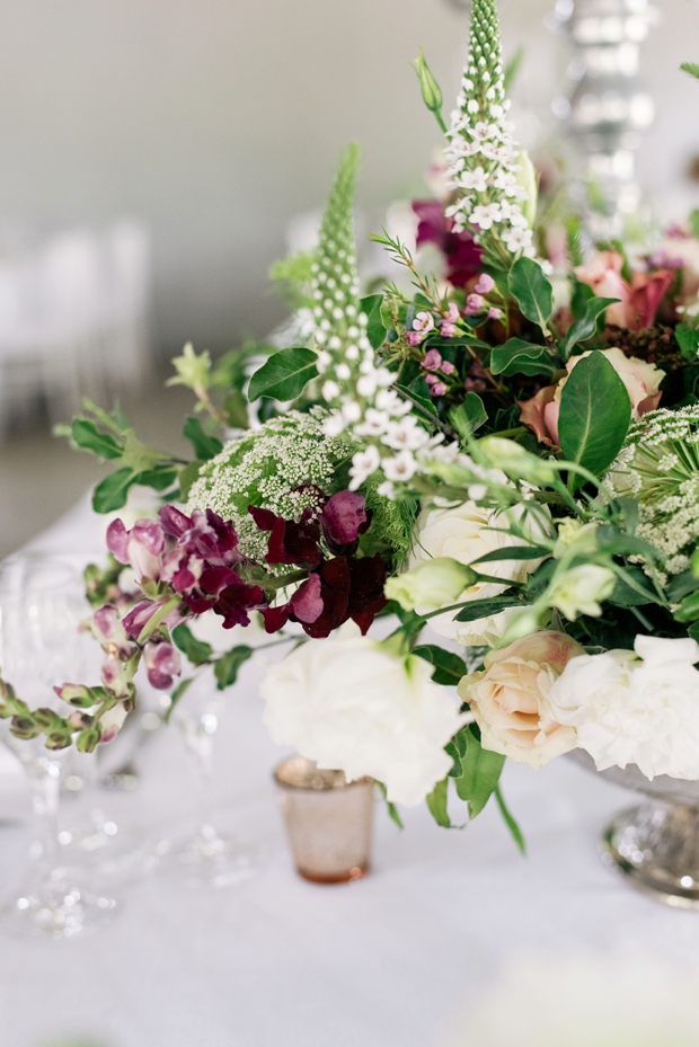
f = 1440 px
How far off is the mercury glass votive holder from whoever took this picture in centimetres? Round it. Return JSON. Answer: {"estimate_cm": 83}
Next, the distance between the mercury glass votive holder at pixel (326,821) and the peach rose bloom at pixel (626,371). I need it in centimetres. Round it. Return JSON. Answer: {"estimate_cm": 31}
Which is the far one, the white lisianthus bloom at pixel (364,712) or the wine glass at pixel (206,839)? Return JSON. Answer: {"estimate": "wine glass"}
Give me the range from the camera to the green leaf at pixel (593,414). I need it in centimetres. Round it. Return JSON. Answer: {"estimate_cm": 62}
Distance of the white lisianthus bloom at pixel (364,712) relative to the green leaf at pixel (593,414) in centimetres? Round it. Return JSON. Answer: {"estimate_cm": 17}
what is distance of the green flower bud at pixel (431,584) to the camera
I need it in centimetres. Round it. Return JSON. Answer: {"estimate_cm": 56}
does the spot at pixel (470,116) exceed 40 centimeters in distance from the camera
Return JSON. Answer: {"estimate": true}
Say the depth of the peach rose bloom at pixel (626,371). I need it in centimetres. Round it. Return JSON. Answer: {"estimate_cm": 70}
